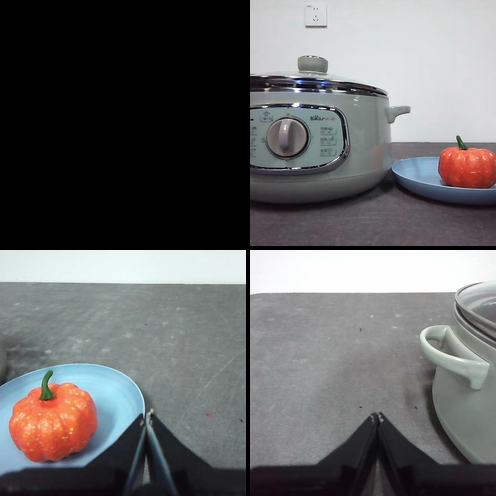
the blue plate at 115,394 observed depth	0.33 meters
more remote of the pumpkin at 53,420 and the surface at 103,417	the surface at 103,417
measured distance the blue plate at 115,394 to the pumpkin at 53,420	0.11 meters
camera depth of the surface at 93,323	0.54 meters
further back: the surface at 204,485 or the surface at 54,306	the surface at 54,306
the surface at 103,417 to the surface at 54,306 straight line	0.43 meters
